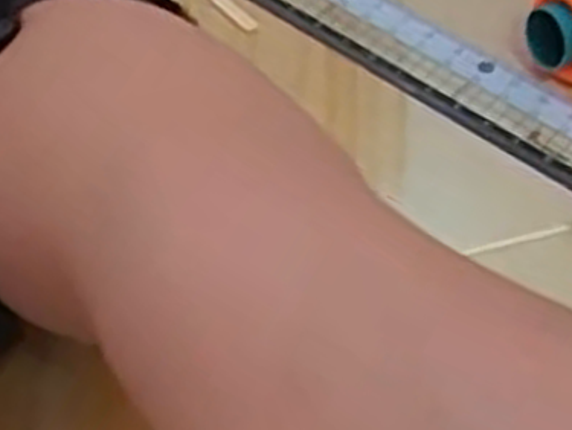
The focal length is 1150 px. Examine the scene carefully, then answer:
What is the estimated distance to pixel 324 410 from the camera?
14.6cm

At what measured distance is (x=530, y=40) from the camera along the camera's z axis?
323 millimetres

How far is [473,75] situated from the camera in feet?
1.071

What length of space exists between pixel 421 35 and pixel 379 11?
0.056 feet

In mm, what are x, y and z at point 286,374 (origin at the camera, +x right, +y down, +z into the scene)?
(0, 21, 149)

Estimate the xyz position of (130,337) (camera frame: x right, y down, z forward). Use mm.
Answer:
(-22, 18, 166)

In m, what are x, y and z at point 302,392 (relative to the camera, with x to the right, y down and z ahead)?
(0.002, 0.023, 0.147)

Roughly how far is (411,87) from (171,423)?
7.39 inches

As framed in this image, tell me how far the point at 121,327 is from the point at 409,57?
0.183 metres

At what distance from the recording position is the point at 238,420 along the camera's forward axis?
0.149 m

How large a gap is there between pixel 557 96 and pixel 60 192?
18.3cm

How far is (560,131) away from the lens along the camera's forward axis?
0.314 metres

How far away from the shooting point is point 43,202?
18.4 centimetres

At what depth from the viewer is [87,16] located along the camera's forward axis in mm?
208

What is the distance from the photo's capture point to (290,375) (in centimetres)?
14.9

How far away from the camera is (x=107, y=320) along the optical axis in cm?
17.1

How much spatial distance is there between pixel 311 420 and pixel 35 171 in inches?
2.64
